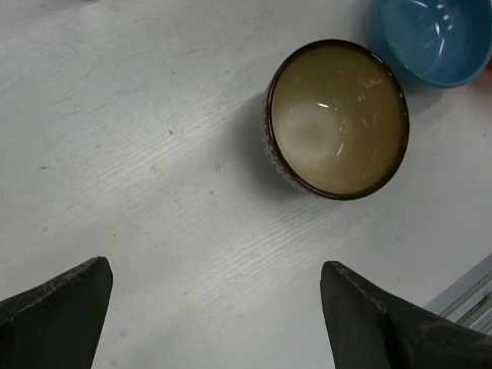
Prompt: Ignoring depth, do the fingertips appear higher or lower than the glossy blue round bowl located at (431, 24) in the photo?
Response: lower

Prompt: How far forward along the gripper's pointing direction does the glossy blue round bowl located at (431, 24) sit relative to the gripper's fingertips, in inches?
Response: 11.5 in

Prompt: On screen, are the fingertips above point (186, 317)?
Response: yes

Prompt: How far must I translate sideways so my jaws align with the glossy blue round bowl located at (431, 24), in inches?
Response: right by 7.5 in

